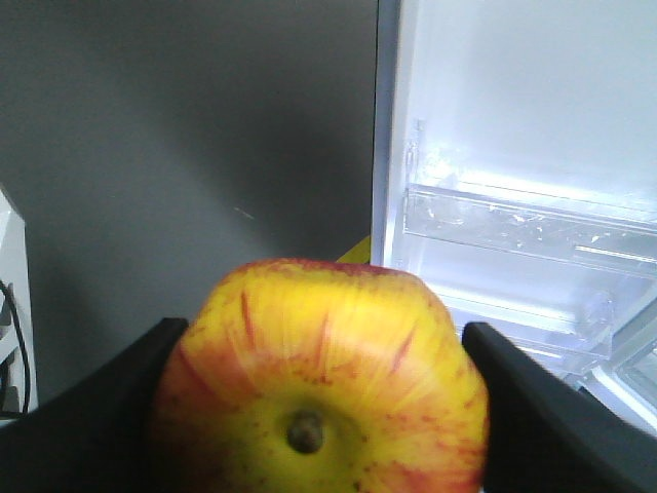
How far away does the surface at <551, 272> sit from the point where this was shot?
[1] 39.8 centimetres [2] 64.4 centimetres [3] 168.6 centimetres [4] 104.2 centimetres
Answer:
[2] 64.4 centimetres
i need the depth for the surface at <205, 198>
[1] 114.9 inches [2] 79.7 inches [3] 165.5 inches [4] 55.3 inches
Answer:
[4] 55.3 inches
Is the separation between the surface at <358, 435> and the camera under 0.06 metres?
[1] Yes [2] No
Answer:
[2] No
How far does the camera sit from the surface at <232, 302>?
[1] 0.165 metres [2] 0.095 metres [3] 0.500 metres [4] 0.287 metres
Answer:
[2] 0.095 metres
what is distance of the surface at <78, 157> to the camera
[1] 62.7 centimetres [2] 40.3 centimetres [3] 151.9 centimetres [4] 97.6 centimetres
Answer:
[3] 151.9 centimetres
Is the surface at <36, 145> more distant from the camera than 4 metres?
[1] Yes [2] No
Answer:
[2] No
